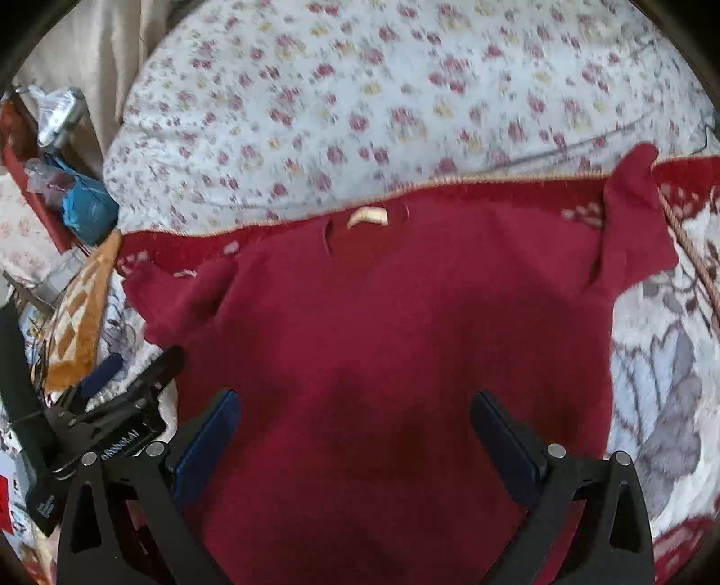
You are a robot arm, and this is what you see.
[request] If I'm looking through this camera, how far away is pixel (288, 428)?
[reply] 18.2 centimetres
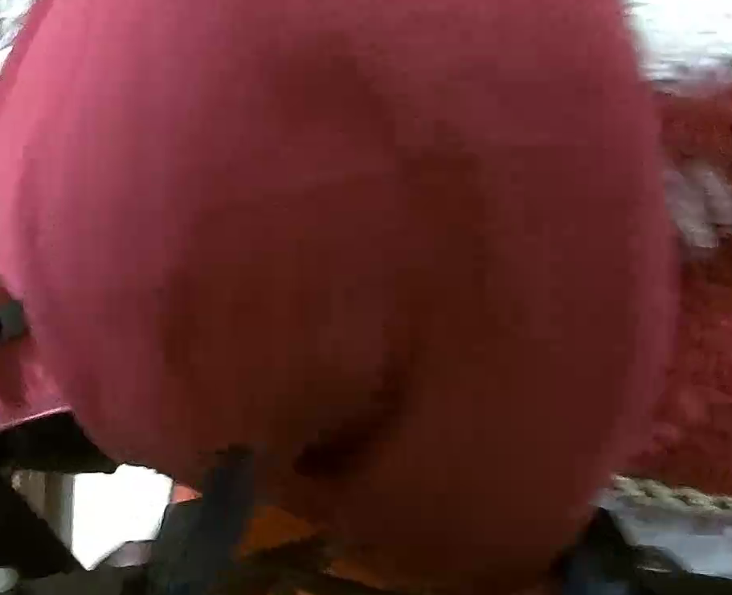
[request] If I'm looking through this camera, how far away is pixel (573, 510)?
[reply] 8.5 centimetres
